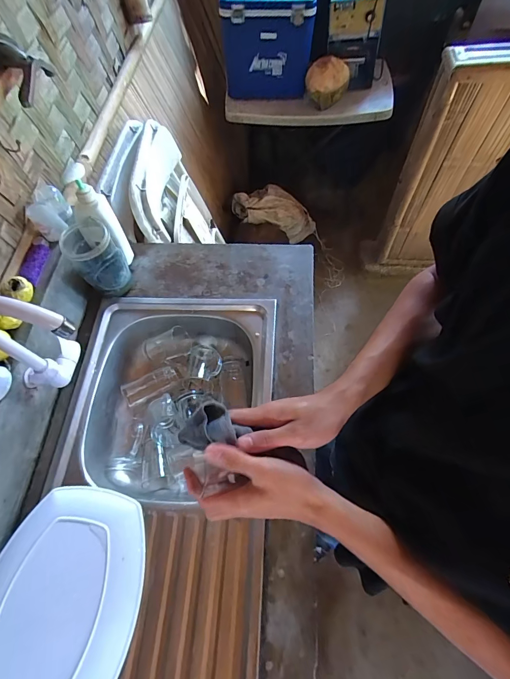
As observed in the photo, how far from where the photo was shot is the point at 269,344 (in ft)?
2.373

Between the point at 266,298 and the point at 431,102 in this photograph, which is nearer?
the point at 266,298

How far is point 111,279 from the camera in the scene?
29.79 inches

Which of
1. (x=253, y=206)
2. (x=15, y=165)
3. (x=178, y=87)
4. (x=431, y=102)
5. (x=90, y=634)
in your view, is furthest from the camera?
(x=253, y=206)

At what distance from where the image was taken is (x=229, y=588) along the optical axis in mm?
541

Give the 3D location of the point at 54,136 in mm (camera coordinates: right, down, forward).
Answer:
(-477, -481, 821)

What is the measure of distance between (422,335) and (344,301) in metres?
1.358

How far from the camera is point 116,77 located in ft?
3.528

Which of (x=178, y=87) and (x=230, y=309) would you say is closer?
(x=230, y=309)

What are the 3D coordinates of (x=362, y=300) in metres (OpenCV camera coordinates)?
(0.548, -0.201, 1.762)

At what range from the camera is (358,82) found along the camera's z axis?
1.538 metres

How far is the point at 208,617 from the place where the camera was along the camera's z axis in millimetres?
531

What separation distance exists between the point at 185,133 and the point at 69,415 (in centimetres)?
133.6

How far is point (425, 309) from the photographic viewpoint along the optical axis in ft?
1.440

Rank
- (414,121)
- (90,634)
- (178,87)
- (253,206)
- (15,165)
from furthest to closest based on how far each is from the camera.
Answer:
(414,121) > (253,206) > (178,87) > (15,165) > (90,634)

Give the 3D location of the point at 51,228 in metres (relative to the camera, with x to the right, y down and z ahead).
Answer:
(-0.426, -0.232, 0.723)

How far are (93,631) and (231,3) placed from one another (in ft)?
6.127

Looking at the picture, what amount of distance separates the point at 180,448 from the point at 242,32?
156.4 centimetres

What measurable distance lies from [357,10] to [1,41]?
144.6 cm

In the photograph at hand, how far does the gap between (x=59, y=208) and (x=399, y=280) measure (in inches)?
61.91

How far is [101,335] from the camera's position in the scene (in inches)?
29.79

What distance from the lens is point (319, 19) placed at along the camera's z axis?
4.444 ft

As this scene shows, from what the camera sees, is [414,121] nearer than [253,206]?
No
